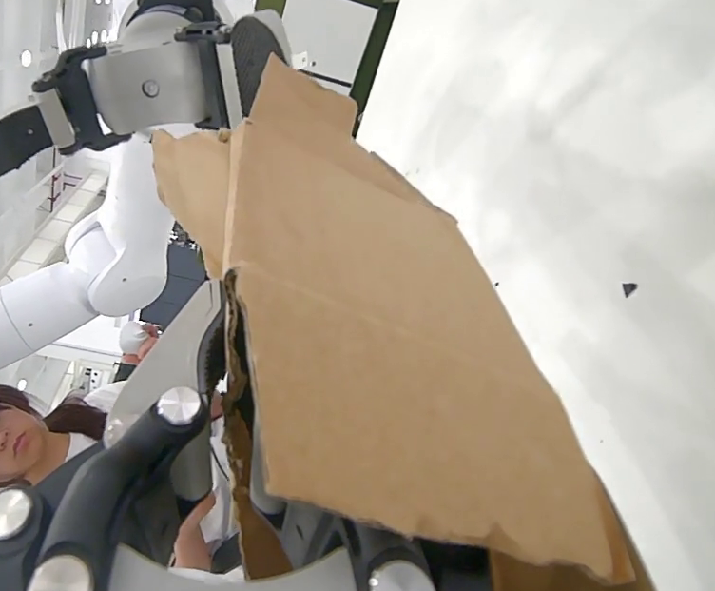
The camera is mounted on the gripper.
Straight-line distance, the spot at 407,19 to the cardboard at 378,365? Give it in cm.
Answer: 57.0cm.
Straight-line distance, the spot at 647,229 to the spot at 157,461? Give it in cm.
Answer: 25.4cm.
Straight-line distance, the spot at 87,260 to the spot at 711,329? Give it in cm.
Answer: 50.8cm.
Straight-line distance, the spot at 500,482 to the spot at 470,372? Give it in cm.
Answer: 2.0cm.
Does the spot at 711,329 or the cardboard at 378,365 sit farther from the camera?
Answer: The spot at 711,329.
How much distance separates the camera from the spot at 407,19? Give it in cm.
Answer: 53.6cm.
